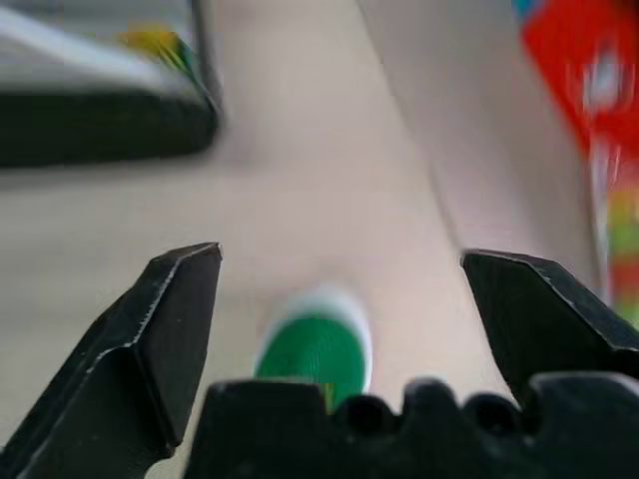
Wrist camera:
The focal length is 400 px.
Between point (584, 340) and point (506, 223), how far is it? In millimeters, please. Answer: Roughly 246 millimeters.
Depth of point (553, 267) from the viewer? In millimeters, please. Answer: Roughly 75 millimeters.
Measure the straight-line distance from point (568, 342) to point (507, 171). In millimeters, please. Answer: Roughly 270 millimeters.
